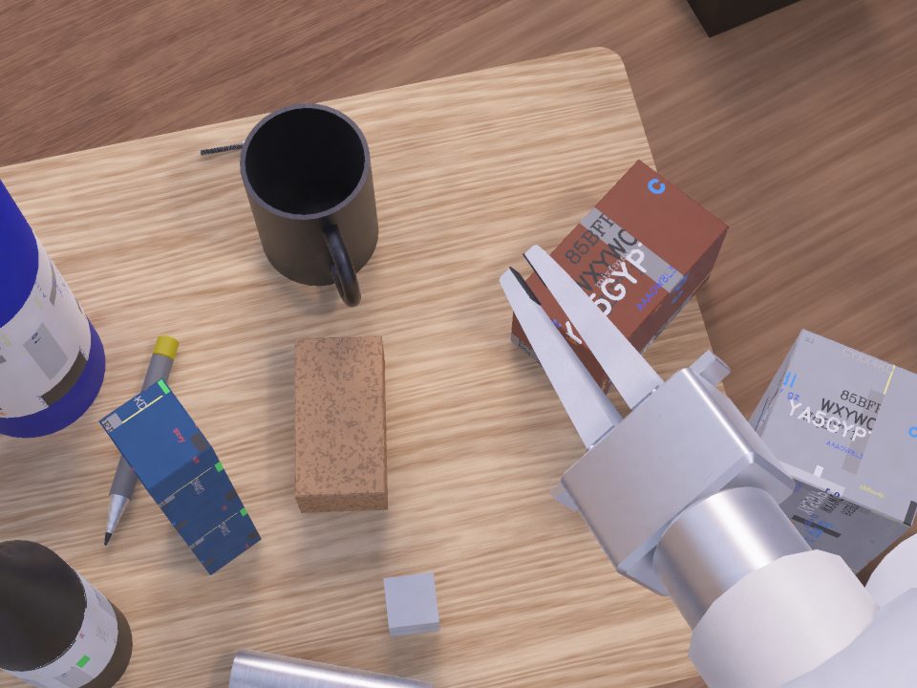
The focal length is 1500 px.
Give me the range from the camera to the block located at <412, 604>. Use a full sentence.
The block located at <412, 604> lies at roughly 83.5 centimetres from the camera.
Report the depth value at the mug located at <312, 180>. Use a full sentence.
From where the picture was taken, the mug located at <312, 180> is about 95.4 centimetres away.
I'd like to know the distance between the box located at <632, 263> and the block located at <412, 604>. Reply in plain English.
Straight-line distance, the box located at <632, 263> to the block located at <412, 604>: 22.9 centimetres.
Does the camera see the spot at <9, 645> from a shorter distance than the spot at <753, 399>?
yes
From this vantage point, how far off is the box located at <632, 263>? Use a full sentence.
Looking through the camera, the box located at <632, 263> is about 85.3 centimetres away.
